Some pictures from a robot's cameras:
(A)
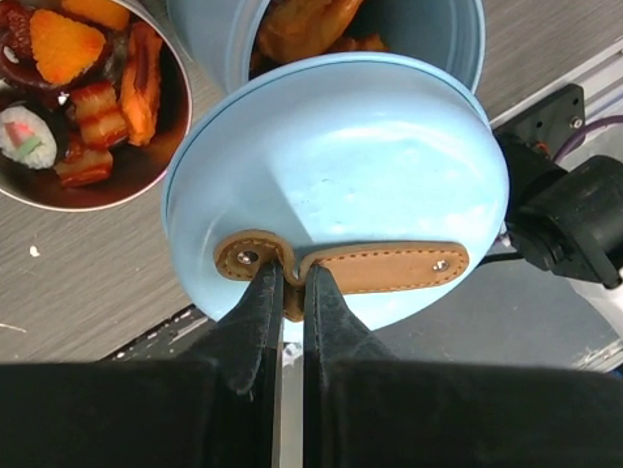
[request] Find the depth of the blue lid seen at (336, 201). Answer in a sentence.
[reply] From the look of it, the blue lid seen at (336, 201) is 136 millimetres from the camera.
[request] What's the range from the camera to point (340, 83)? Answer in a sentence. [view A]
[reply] In camera coordinates, point (340, 83) has a depth of 127 millimetres.
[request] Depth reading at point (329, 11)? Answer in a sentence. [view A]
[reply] The distance from the camera to point (329, 11) is 241 millimetres.
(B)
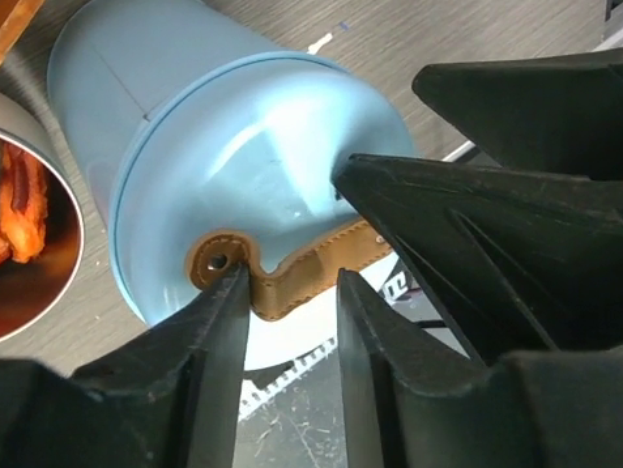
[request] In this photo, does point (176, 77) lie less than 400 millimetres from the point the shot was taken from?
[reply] yes
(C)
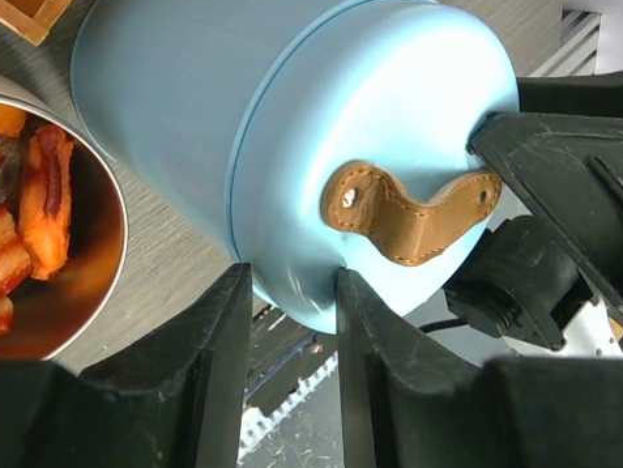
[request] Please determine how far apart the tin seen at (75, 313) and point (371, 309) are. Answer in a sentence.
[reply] The distance separating the tin seen at (75, 313) and point (371, 309) is roughly 157 millimetres.
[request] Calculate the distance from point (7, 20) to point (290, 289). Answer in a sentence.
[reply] A straight line from point (7, 20) to point (290, 289) would be 128 millimetres long.
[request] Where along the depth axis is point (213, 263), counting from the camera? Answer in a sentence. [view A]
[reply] Point (213, 263) is at a depth of 142 millimetres.
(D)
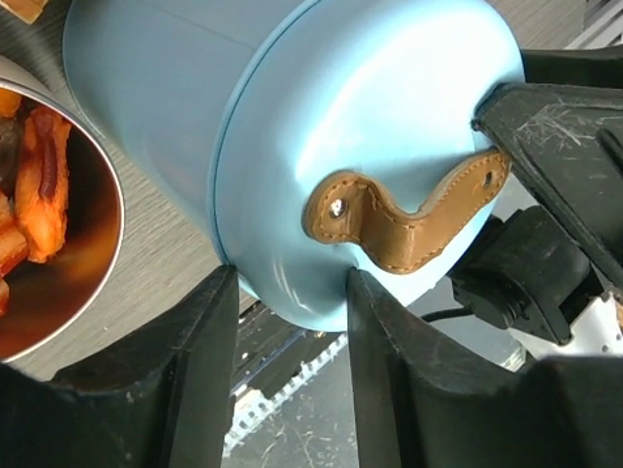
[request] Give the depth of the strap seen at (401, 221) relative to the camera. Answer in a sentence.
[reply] The strap seen at (401, 221) sits 128 millimetres from the camera.
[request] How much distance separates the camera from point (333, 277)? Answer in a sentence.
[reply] From the look of it, point (333, 277) is 145 millimetres from the camera.
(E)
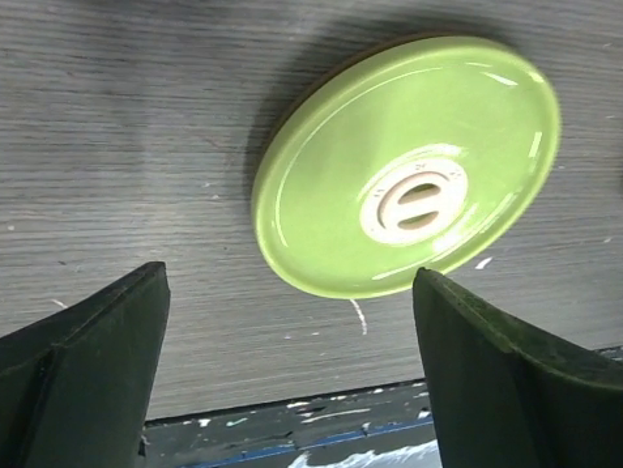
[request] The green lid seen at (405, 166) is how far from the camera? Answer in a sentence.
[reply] Seen from the camera, the green lid seen at (405, 166) lies at a depth of 181 millimetres.
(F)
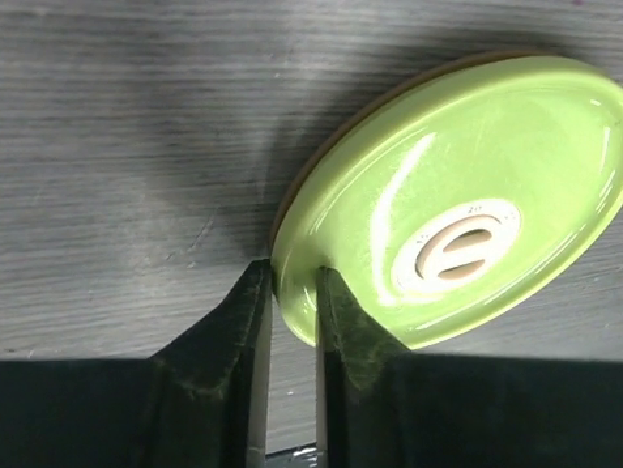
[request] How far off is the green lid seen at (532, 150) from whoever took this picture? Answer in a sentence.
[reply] The range from the camera to the green lid seen at (532, 150) is 138 millimetres.
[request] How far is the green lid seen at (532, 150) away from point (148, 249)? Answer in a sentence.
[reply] As the crow flies, the green lid seen at (532, 150) to point (148, 249) is 106 millimetres.
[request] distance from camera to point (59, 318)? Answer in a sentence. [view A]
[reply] Point (59, 318) lies at roughly 384 millimetres from the camera.
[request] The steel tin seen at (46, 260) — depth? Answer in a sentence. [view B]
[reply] The range from the camera to the steel tin seen at (46, 260) is 258 millimetres.
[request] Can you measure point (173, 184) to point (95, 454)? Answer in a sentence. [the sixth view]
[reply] Point (173, 184) and point (95, 454) are 97 millimetres apart.
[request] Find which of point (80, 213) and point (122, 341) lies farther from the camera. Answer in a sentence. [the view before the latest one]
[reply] Of the pair point (80, 213) and point (122, 341), the one farther out is point (80, 213).
